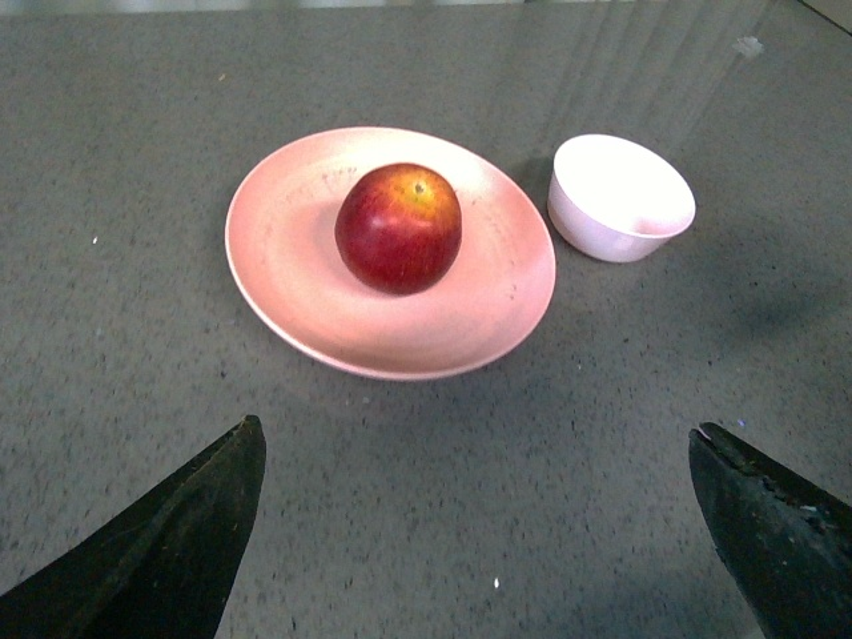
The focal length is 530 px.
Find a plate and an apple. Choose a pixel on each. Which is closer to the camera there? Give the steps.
Plate: pixel (450, 329), depth ≈ 35.2 cm
Apple: pixel (397, 226), depth ≈ 30.5 cm
Comparison: 30.5 < 35.2
Closer: apple
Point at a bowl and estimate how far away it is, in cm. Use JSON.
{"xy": [619, 200], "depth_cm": 46.5}
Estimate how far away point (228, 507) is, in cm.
8.5
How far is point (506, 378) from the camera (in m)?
0.343
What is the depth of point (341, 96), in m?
0.487
